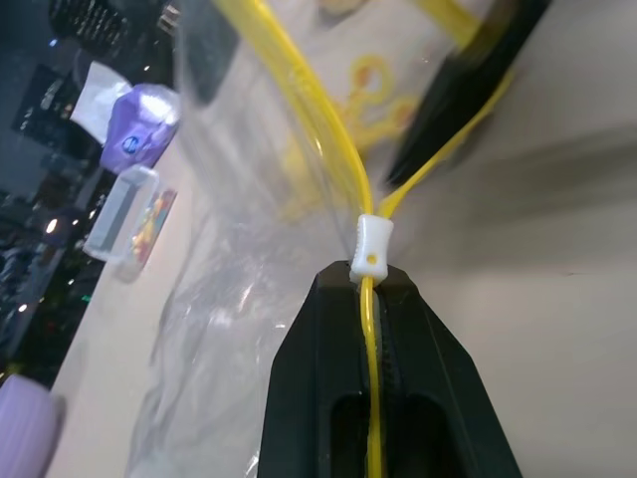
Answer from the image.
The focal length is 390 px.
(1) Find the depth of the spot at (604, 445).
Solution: 7.3 cm
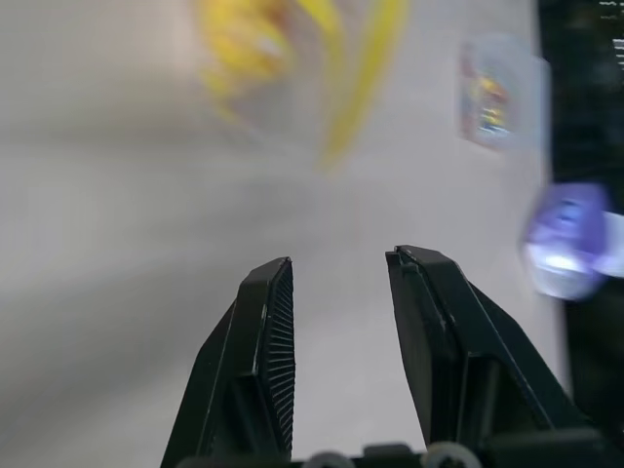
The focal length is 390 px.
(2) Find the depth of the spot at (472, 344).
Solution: 6.2 cm
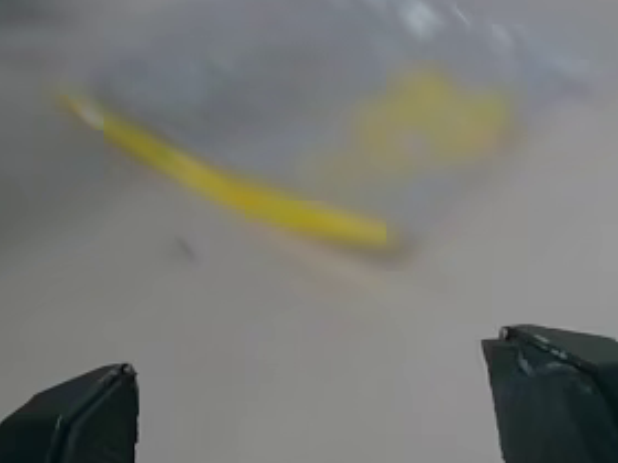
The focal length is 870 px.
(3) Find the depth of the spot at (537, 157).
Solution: 35.1 cm
